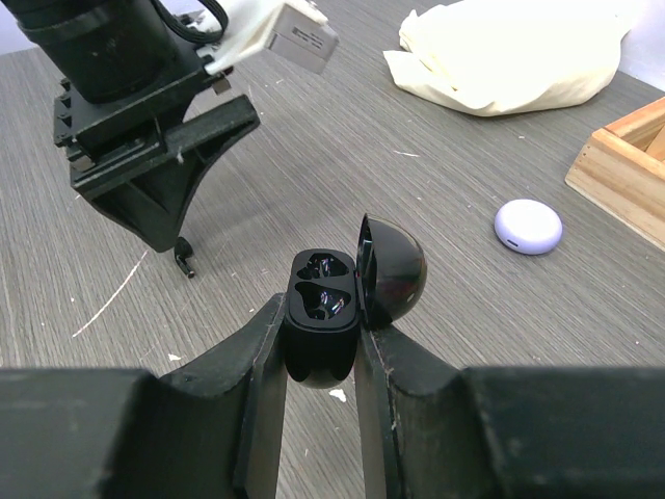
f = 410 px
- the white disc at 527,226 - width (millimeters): 47
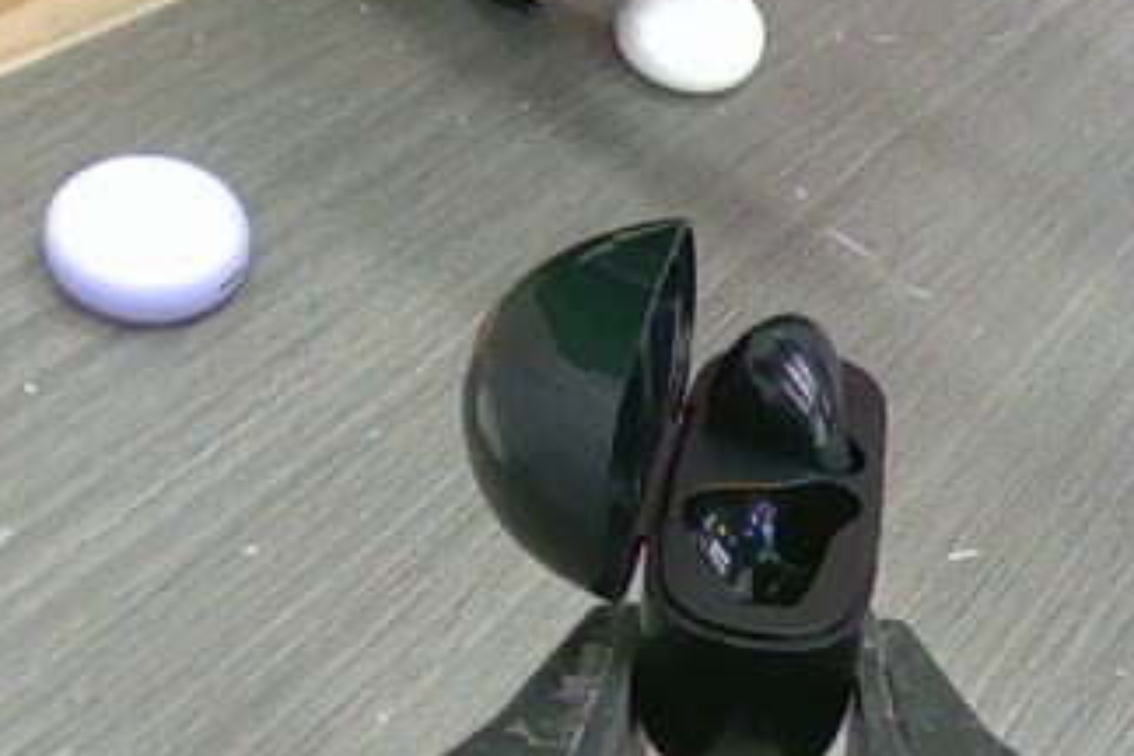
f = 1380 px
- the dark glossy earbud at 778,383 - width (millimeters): 12
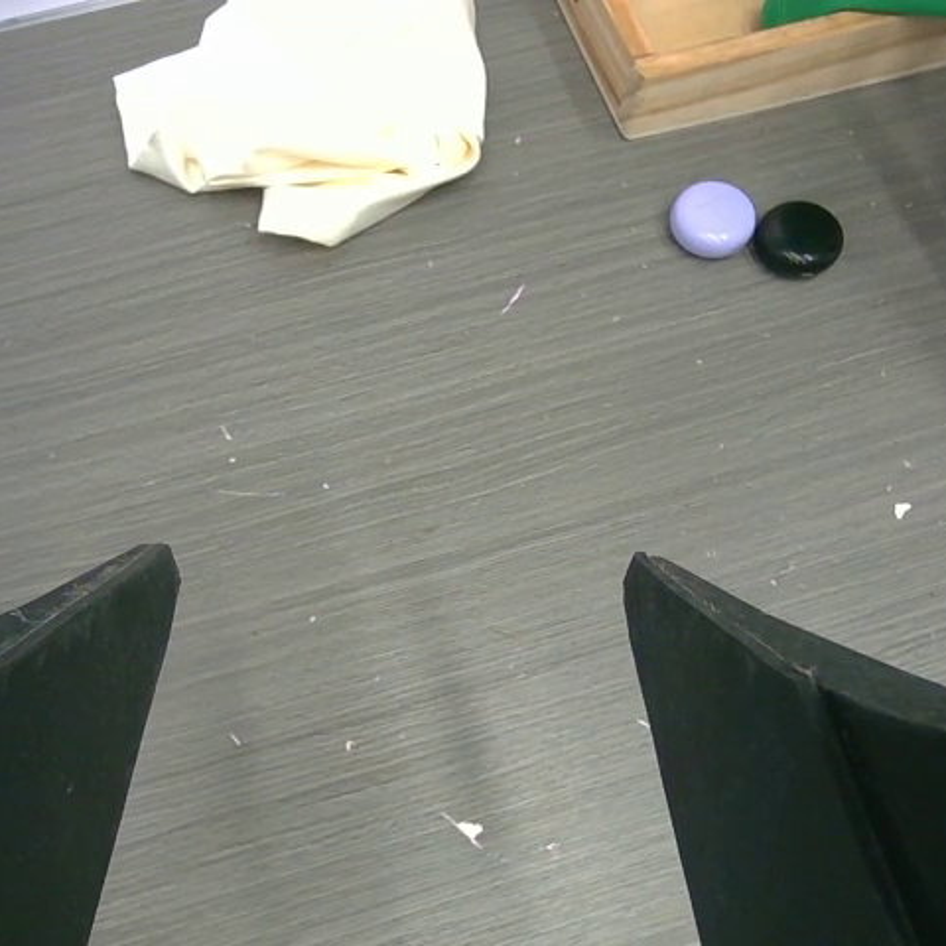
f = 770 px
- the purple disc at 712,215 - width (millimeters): 49
